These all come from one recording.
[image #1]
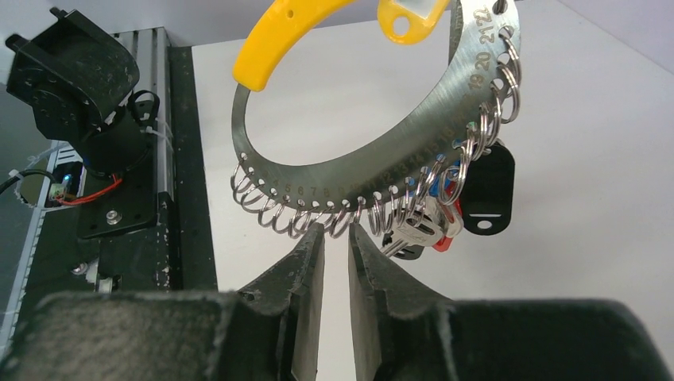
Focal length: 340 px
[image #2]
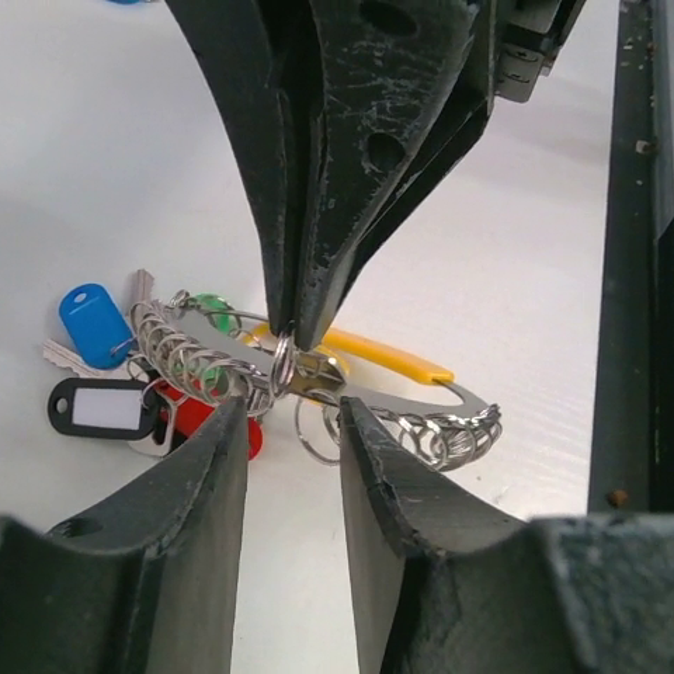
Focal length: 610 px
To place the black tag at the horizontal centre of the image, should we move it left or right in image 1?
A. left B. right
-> A
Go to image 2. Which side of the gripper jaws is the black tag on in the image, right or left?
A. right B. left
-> B
